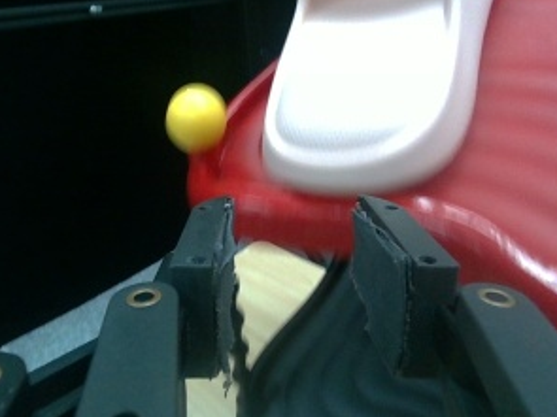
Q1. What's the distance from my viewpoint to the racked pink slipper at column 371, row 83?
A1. 0.189 m.

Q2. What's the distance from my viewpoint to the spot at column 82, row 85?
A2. 1.100 m.

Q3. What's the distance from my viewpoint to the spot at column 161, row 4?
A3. 1.200 m.

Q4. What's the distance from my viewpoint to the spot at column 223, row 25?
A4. 1.410 m.

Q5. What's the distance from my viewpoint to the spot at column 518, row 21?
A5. 0.215 m.

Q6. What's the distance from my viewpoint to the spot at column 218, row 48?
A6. 1.419 m.

